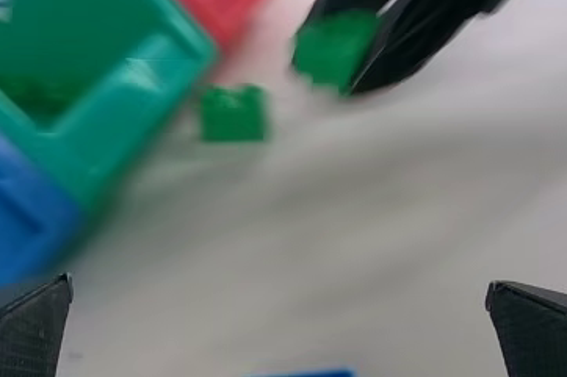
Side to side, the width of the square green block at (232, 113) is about 3.0 centimeters.
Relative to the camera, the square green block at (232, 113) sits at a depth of 27.8 centimeters.
